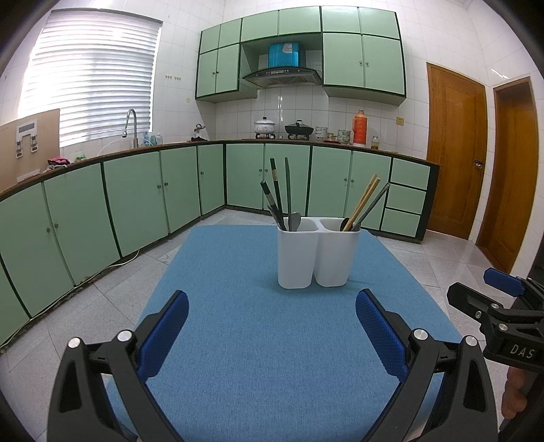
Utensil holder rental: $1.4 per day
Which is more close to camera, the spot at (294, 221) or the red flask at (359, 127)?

spot at (294, 221)

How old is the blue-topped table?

The photo can't show how old the table is.

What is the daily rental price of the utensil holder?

$1.4 per day

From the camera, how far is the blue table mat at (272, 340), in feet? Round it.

1

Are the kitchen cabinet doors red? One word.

No

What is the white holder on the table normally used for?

It is normally used for holding kitchen utensils upright.

